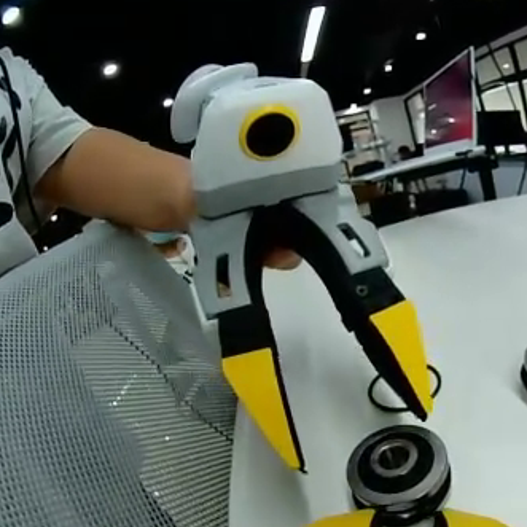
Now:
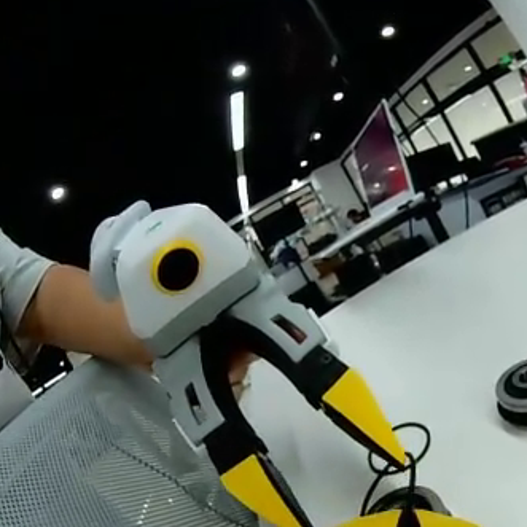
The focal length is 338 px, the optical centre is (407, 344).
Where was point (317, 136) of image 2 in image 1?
[388, 68]
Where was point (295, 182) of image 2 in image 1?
[353, 106]
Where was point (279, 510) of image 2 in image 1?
[272, 412]
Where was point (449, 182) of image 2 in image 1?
[508, 148]
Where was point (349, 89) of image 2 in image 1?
[435, 32]
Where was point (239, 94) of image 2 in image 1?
[321, 9]
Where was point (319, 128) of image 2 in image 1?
[392, 60]
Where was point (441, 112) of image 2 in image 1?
[519, 80]
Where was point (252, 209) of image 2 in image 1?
hidden
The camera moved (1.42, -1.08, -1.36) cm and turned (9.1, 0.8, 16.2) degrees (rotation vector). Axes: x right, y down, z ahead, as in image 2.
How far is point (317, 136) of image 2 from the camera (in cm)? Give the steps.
Same point in image 1: (388, 68)
Lens distortion: too large to triangulate
Estimated depth ≈ 362.0 cm
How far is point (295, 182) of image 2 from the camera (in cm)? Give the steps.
Same point in image 1: (353, 106)
Lens distortion: too large to triangulate
Estimated depth ≈ 444.9 cm
